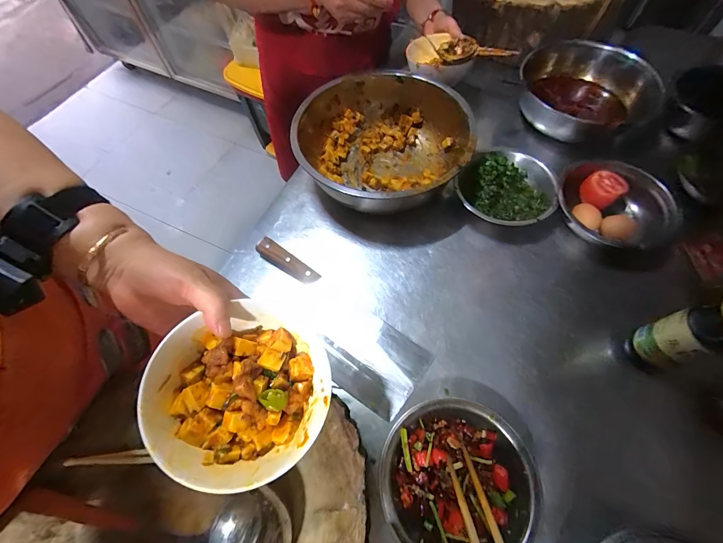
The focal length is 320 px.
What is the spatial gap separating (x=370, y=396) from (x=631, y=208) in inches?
20.69

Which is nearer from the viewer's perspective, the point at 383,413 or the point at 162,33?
the point at 383,413

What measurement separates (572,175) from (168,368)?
0.720 meters

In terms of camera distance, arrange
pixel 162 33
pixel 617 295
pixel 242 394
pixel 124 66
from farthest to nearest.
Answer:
pixel 124 66, pixel 162 33, pixel 617 295, pixel 242 394

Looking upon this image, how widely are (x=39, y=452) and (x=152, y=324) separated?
15.9cm

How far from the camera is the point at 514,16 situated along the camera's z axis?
65.0 cm

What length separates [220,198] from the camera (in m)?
1.879

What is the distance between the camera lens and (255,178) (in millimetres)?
1772

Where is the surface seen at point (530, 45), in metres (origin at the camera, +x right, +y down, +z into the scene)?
(0.362, -0.484, 0.685)

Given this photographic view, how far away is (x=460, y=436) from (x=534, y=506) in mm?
97

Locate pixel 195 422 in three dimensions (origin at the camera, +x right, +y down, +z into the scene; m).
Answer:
(-0.132, 0.120, 0.254)

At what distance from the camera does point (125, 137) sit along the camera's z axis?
1.906 metres

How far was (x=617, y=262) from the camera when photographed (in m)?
0.508

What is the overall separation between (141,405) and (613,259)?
0.638 metres

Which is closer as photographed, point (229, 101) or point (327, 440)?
point (327, 440)

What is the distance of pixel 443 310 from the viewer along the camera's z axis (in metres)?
0.495

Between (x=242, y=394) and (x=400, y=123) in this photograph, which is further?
(x=400, y=123)

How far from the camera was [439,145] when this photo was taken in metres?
0.621

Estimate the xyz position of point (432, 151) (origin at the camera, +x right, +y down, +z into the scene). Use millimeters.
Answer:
(142, -239, 635)

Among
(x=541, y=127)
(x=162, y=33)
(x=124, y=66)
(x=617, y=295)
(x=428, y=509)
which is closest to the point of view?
(x=428, y=509)

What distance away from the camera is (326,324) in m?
0.494

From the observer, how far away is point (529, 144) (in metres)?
0.665

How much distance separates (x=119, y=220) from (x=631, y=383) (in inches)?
24.63
